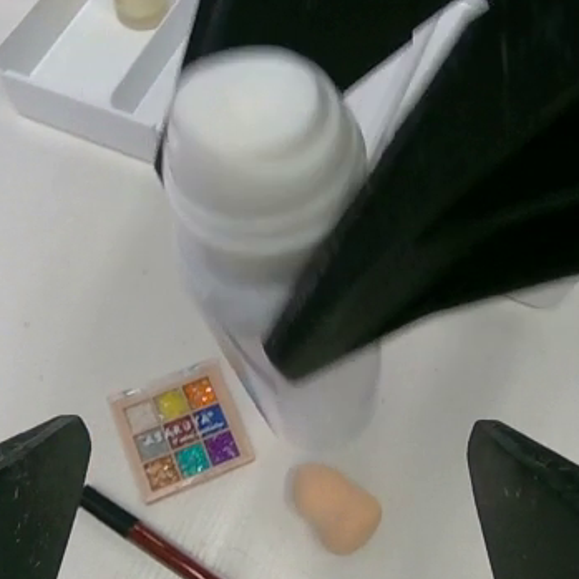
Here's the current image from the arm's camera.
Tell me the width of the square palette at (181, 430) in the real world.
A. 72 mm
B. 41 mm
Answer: A
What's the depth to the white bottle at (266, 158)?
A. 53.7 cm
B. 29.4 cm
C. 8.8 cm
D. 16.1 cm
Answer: C
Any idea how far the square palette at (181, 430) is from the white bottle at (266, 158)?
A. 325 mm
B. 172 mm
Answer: A
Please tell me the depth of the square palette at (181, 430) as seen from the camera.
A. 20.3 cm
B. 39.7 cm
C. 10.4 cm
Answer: B
